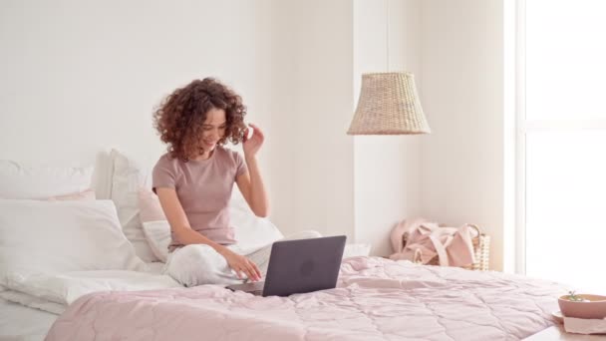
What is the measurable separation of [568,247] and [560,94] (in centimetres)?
82

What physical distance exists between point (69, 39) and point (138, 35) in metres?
0.35

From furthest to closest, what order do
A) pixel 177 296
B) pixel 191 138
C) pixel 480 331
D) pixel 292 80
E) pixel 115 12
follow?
pixel 292 80
pixel 115 12
pixel 191 138
pixel 177 296
pixel 480 331

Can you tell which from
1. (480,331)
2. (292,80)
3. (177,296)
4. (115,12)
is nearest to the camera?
(480,331)

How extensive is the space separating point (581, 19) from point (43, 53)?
271 centimetres

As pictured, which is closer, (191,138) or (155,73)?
(191,138)

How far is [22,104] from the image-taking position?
3059 millimetres

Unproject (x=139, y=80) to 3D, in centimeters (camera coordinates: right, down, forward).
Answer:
(-73, -40, 347)

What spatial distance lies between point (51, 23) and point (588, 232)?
284cm

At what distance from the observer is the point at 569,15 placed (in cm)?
416

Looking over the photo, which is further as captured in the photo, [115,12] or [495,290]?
[115,12]

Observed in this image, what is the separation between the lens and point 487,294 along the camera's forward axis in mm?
2248

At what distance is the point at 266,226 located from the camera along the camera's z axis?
3.52 meters

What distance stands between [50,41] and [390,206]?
80.7 inches

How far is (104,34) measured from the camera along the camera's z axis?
332 centimetres

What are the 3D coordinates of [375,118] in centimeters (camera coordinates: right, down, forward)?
(33, -24, 358)

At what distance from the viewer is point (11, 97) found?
3.02m

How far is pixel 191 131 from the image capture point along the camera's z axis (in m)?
2.81

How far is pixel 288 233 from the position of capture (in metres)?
4.25

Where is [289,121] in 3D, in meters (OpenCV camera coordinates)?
(-0.07, -0.27, 4.25)

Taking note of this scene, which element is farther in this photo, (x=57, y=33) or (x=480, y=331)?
(x=57, y=33)

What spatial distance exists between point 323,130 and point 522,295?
2098 millimetres

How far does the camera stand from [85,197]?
303 centimetres
